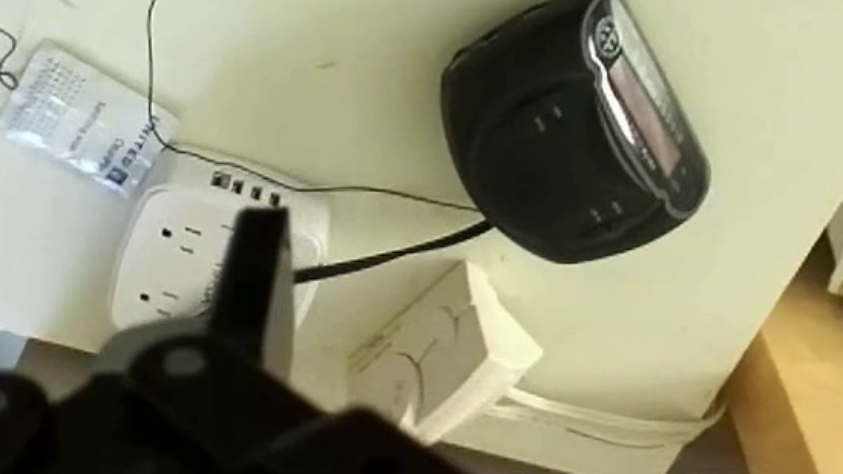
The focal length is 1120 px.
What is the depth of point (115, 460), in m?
0.11
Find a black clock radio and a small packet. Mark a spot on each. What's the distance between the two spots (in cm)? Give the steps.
Black clock radio: at (583, 164), depth ≈ 52.6 cm
Small packet: at (71, 115), depth ≈ 57.9 cm
Difference in the image plane ≈ 25.6 cm
Depth difference = 57.9 - 52.6 = 5.3 cm
Total distance = √(difference in the image plane² + depth difference²) = √(25.6² + 5.3²) = 26.1 cm
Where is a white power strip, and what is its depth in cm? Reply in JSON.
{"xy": [201, 195], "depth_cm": 55.7}
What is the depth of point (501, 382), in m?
0.59
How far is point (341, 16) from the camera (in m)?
0.55
